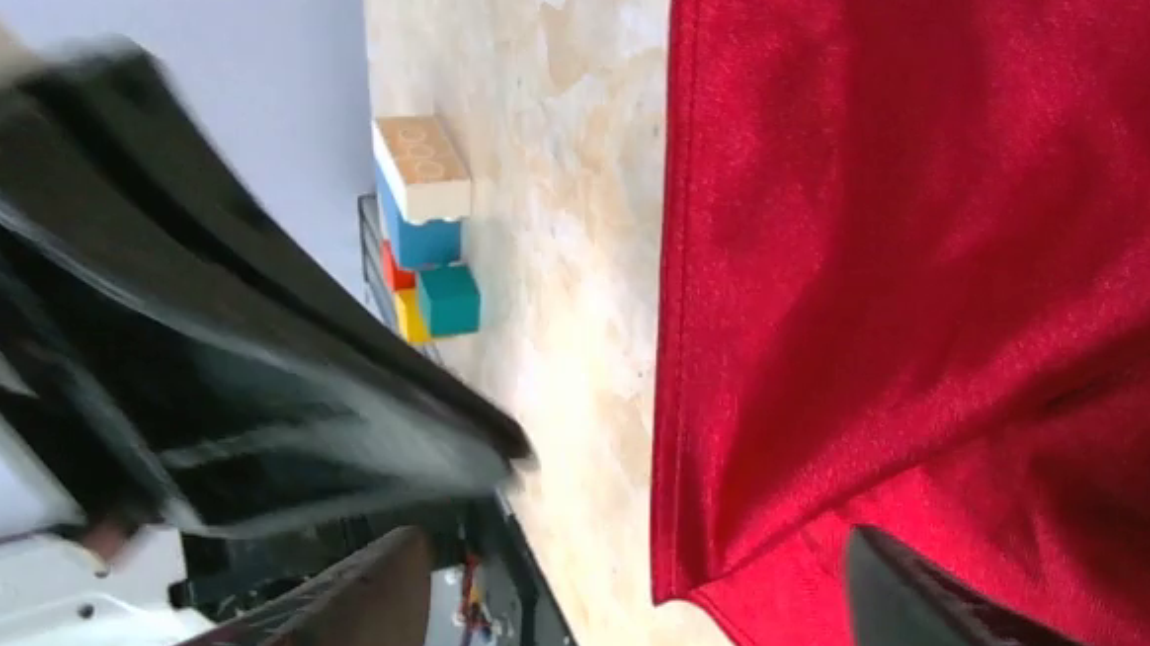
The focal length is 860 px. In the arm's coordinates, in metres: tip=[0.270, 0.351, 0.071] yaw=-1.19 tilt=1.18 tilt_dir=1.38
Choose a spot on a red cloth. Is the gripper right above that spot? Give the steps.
Red cloth: pixel (1081, 263)
Where the gripper would land: (866, 493)
Error right in the image ≈ 0.039 m
Error up in the image ≈ 0.051 m
Image right, in the arm's axes = (cos(yaw), sin(yaw)) = (cos(-1.19), sin(-1.19)) = (0.372, -0.928)
Image up, in the arm's axes = (-sin(yaw), cos(yaw)) = (0.928, 0.372)
Move = error right × image right + error up × image up = 0.039 × (0.372, -0.928) + 0.051 × (0.928, 0.372) = (0.062, -0.017) m
New position = tip + move = (0.270, 0.351) + (0.062, -0.017) = (0.332, 0.334) m
Distance to move = √(0.062² + (-0.017)²) = 0.064 m
Lined up (within 0.02 m)? 0.064 ≥ 0.02, so no
